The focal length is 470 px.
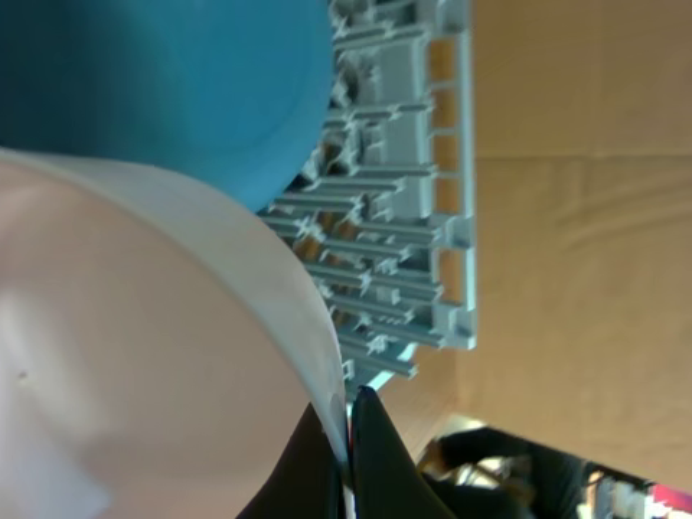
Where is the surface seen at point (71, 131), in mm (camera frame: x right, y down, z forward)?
(-95, -44, 158)

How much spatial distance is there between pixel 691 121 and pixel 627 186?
0.078 meters

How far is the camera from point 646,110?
46.2 centimetres

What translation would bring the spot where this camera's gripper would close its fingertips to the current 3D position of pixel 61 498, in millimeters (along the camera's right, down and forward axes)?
(-83, 37, 43)

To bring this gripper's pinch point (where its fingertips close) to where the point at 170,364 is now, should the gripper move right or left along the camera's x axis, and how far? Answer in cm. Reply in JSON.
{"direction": "left", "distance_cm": 5.1}

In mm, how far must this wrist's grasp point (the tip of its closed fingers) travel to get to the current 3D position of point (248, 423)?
52

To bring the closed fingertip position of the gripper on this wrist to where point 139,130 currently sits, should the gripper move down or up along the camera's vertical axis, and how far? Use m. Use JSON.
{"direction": "up", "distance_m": 0.082}

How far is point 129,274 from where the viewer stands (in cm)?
13.2

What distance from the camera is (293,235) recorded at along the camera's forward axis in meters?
0.368

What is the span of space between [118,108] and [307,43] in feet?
0.325

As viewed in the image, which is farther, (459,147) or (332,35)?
(459,147)

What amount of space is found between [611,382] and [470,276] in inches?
10.41

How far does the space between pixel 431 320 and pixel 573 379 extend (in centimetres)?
24.3

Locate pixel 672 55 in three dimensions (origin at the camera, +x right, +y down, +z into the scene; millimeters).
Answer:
(303, -190, 438)

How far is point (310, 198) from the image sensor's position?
0.357 m

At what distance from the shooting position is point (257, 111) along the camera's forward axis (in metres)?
0.207

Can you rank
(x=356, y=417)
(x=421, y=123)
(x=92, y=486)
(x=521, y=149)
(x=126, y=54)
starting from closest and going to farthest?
(x=356, y=417)
(x=92, y=486)
(x=126, y=54)
(x=421, y=123)
(x=521, y=149)

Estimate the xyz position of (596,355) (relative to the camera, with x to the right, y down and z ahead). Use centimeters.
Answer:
(30.0, 11.5, 56.6)

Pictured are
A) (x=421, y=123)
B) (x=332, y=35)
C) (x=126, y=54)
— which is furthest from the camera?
(x=421, y=123)

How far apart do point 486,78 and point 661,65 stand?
17.1 centimetres

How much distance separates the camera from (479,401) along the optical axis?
2.281 ft

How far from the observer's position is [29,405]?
139 millimetres

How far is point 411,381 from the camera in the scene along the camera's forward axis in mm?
600

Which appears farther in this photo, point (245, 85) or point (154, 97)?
point (245, 85)

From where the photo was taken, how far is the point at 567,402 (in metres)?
0.610

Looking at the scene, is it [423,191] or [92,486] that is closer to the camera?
[92,486]

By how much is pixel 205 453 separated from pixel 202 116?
128 millimetres
